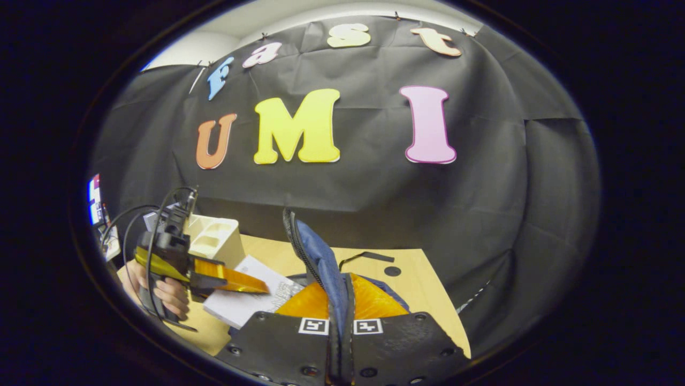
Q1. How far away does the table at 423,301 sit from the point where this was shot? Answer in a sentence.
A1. The estimated depth of the table at 423,301 from the camera is 0.363 m.

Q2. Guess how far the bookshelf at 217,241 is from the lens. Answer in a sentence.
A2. In camera coordinates, the bookshelf at 217,241 has a depth of 0.372 m.

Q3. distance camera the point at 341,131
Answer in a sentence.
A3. From the lens, the point at 341,131 is about 0.530 m away.

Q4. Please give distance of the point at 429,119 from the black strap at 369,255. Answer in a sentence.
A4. The actual distance between the point at 429,119 and the black strap at 369,255 is close to 0.560 m.

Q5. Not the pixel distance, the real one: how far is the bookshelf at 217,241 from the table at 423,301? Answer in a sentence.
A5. The bookshelf at 217,241 and the table at 423,301 sit about 0.569 m from each other.

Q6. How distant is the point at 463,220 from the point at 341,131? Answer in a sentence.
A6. The straight-line distance between the point at 341,131 and the point at 463,220 is 0.543 m.

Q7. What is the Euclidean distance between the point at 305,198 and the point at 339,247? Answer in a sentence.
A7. Between the point at 305,198 and the point at 339,247, the distance is 0.251 m.

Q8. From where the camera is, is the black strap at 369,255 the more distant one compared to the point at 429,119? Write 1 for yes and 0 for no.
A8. 1

